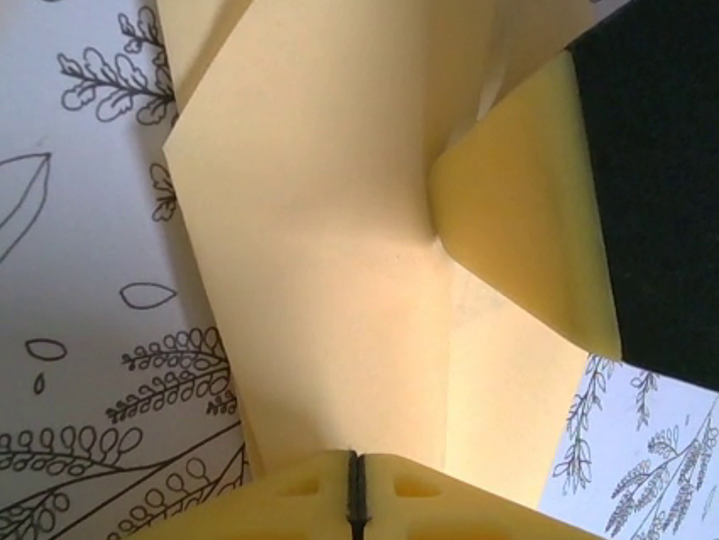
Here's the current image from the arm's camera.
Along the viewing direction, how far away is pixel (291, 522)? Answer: 7.2 cm.
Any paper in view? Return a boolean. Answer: True
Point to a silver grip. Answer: I'd need a view that shows the silver grip, and this one doesn't.
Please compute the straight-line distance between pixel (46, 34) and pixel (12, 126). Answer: 1.1 cm.
